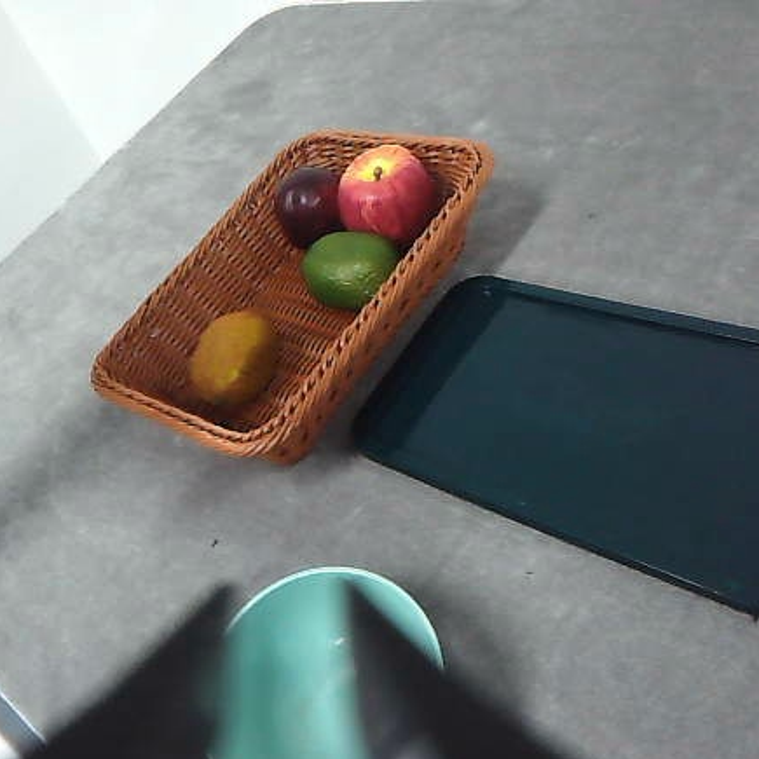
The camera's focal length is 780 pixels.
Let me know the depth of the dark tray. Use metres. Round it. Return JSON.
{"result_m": 0.44}
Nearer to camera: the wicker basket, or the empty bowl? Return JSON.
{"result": "empty bowl"}
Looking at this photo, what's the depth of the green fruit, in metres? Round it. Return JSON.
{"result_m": 0.54}
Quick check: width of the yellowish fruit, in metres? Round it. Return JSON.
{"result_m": 0.06}
